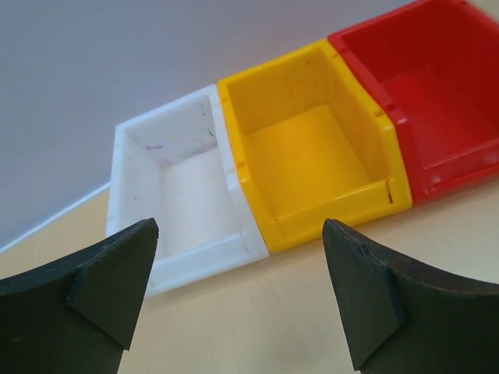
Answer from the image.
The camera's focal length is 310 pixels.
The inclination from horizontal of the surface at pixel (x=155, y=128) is 87°.
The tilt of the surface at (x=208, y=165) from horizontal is 2°.
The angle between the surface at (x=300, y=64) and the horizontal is 83°.
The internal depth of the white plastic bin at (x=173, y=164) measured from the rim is 75 millimeters.
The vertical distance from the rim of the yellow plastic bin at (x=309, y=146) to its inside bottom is 76 millimeters.
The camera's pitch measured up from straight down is 38°.
